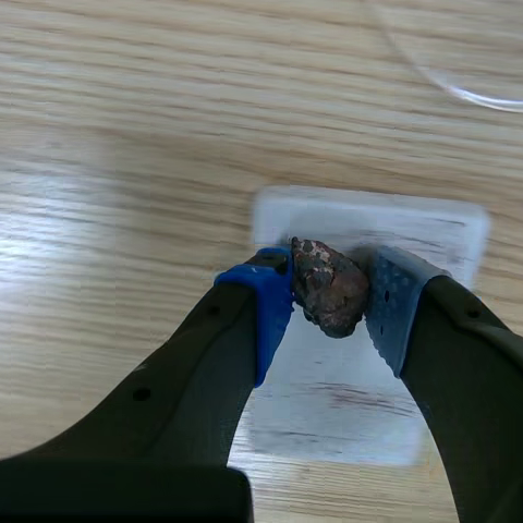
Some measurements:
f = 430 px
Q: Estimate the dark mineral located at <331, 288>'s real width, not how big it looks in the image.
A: about 2.3 cm
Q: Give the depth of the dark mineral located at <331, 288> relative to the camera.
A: about 12.8 cm
